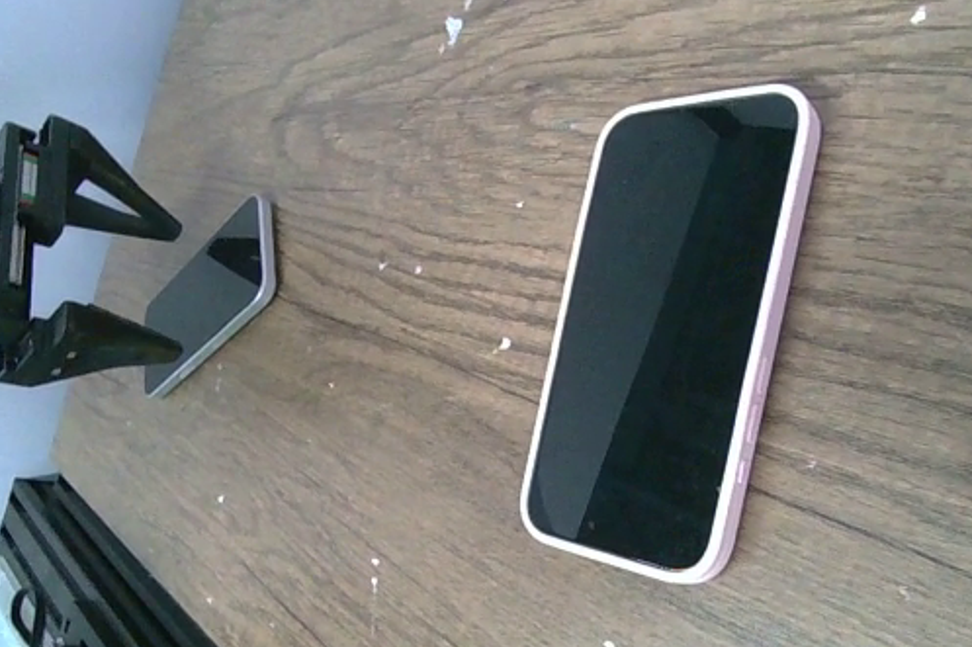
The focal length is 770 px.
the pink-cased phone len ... 0.15m
